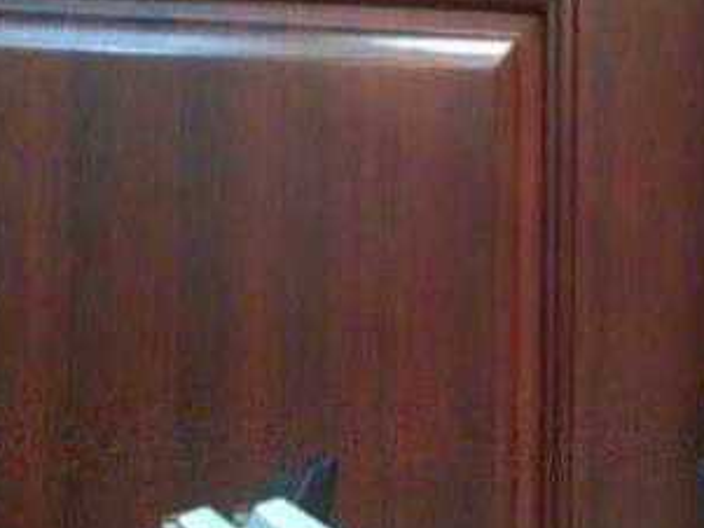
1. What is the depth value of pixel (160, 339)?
approximately 429 millimeters
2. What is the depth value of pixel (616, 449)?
approximately 422 millimeters
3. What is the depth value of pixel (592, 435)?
approximately 423 millimeters
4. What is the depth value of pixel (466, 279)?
approximately 425 millimeters
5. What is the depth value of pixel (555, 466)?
approximately 425 millimeters
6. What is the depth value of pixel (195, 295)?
approximately 428 millimeters
